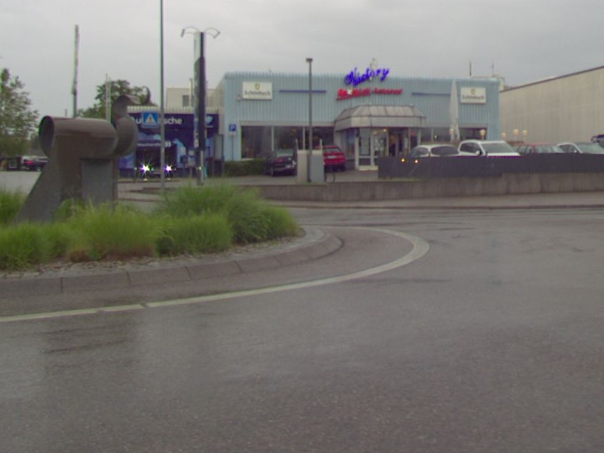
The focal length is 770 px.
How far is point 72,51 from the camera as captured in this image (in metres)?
14.4

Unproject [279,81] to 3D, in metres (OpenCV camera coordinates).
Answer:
(-1.37, -8.81, 47.74)

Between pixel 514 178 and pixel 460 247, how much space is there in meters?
18.0

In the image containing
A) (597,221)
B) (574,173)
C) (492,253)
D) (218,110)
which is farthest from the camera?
(218,110)

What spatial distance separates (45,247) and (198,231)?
2.00 m

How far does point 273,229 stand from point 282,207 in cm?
45

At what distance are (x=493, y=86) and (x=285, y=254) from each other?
138 ft

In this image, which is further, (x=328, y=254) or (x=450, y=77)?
(x=450, y=77)

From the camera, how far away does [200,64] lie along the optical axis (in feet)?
104

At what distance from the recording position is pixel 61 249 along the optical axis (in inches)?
458

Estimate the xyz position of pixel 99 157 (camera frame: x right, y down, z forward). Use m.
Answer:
(-3.74, -1.28, 14.74)

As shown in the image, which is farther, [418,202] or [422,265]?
[418,202]

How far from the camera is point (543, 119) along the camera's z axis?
2201 inches

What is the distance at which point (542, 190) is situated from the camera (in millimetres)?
28970

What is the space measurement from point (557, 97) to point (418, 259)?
46.8 meters

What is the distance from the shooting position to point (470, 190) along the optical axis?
29022mm

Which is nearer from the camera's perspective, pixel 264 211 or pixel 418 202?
pixel 264 211

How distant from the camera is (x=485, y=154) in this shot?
29.2 metres

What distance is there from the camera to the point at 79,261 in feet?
34.5

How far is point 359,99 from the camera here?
48694 mm

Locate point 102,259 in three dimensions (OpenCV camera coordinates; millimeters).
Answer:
(-2557, 391, 10413)

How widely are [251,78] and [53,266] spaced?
38.4 meters

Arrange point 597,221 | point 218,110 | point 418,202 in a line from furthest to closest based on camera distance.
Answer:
1. point 218,110
2. point 418,202
3. point 597,221
